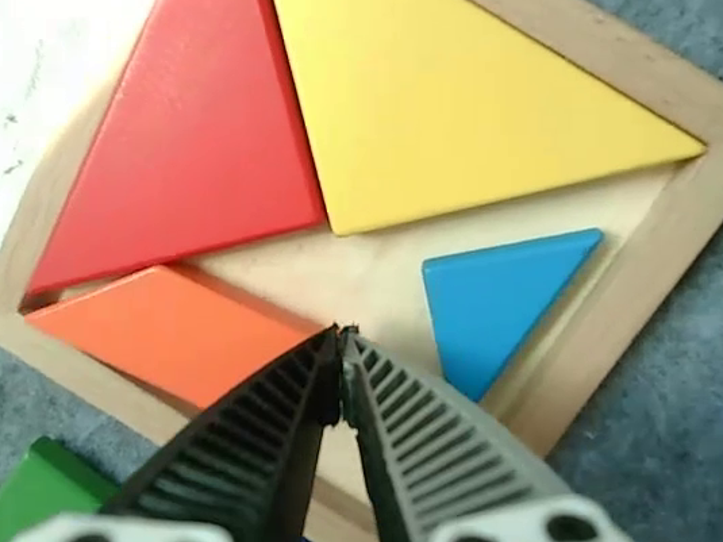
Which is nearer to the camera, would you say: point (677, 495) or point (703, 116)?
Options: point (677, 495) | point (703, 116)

point (703, 116)

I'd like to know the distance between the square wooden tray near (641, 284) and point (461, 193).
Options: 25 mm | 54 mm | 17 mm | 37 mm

37 mm

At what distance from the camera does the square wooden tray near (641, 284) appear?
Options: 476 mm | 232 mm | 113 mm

113 mm

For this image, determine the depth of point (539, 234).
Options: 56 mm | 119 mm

119 mm

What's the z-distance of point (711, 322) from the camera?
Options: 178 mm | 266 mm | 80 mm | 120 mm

120 mm

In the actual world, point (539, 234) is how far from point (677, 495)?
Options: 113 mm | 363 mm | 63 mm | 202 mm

63 mm

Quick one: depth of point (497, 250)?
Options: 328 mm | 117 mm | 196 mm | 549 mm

117 mm

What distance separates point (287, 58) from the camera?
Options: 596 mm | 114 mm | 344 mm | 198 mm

114 mm

